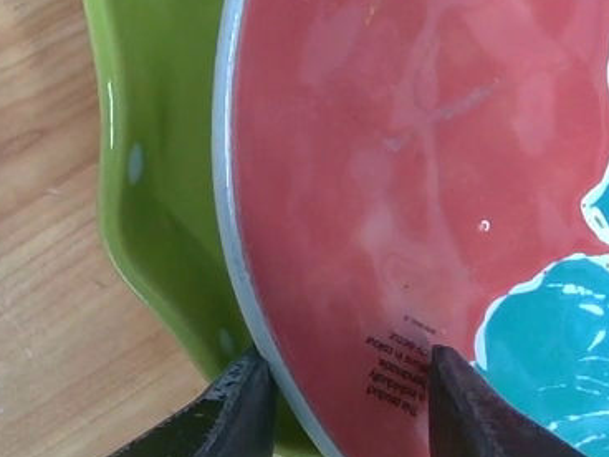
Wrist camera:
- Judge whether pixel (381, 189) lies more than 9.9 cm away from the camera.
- Yep.
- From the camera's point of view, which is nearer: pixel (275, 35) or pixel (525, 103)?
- Pretty sure it's pixel (275, 35).
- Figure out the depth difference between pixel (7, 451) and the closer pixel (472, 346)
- Looks like 3.0 cm.
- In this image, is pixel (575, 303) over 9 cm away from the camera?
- Yep.
